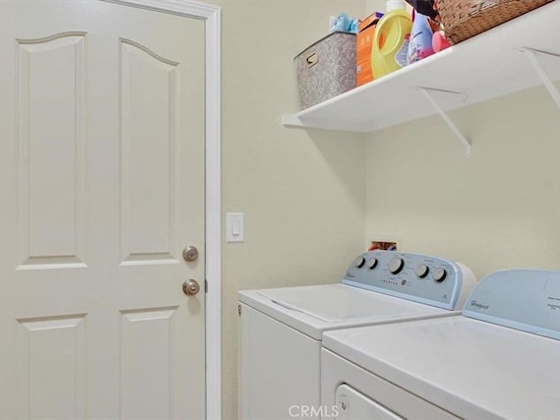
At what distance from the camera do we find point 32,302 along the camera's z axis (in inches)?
61.0

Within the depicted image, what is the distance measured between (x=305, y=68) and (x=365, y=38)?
335mm

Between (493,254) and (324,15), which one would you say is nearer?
(493,254)

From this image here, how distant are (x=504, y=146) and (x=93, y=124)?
139cm

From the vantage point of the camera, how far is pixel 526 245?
54.3 inches

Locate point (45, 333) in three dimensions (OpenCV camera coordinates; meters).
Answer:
(-0.81, 0.43, 1.57)

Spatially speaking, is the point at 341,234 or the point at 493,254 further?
the point at 341,234

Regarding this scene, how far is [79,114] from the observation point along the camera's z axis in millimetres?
1608

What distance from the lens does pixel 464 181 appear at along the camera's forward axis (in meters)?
1.58

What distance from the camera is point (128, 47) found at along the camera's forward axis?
1684 millimetres

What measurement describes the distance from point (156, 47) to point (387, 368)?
1.41 m

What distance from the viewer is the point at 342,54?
172cm

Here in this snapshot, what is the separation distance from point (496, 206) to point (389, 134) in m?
0.62

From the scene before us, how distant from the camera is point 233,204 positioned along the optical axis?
1.83m

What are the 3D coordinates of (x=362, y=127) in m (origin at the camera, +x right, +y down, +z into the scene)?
(0.38, -0.38, 2.06)

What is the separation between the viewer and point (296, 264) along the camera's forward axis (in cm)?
195

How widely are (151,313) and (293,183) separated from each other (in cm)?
78

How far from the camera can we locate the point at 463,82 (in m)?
1.42

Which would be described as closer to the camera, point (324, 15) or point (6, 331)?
point (6, 331)

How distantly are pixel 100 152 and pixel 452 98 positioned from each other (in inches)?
49.6

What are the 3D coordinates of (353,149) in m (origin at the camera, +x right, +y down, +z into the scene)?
(0.34, -0.28, 2.08)
